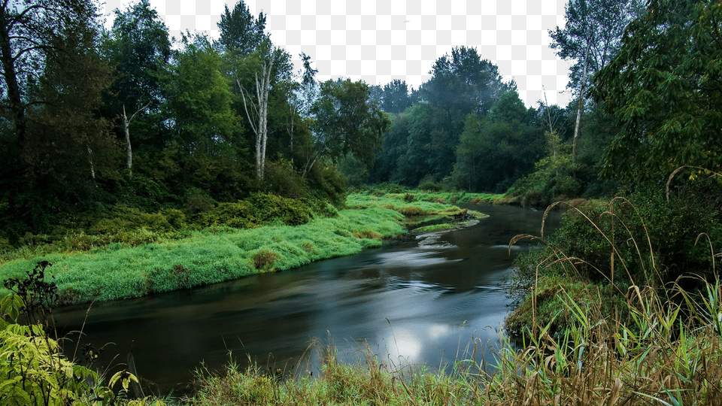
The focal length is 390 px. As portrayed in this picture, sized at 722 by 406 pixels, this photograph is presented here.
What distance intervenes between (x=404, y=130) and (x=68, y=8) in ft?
200

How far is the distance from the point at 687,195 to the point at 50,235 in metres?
17.2

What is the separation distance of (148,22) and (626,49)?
23.2 m

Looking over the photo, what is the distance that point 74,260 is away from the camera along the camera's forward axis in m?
11.2

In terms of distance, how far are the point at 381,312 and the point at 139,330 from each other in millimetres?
5244

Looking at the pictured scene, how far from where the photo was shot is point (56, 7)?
15.0 meters

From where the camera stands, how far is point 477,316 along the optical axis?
851 cm

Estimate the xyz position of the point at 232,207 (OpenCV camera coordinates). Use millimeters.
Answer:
(-6128, 234, 18844)

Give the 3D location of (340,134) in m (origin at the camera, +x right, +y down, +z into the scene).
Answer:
(-1.54, -5.08, 29.41)

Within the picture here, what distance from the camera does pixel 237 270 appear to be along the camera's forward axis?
12930mm

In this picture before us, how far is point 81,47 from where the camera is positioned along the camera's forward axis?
49.3 ft

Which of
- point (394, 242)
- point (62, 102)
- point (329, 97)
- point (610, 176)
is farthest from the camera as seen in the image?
point (329, 97)

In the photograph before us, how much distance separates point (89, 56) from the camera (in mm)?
14992

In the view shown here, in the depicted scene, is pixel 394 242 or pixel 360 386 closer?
pixel 360 386

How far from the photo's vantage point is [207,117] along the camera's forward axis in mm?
22359

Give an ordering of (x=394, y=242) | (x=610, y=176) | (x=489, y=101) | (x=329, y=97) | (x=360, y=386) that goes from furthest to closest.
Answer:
(x=489, y=101) > (x=329, y=97) > (x=394, y=242) > (x=610, y=176) > (x=360, y=386)

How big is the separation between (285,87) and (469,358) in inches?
1018

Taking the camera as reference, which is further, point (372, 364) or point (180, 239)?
point (180, 239)

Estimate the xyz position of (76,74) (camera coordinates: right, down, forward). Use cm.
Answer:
(-1045, -473, 1447)

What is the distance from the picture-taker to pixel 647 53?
9.96 m

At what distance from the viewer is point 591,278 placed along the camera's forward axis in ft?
26.8

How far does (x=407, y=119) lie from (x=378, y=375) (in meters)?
70.5

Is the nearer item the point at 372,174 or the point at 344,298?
the point at 344,298
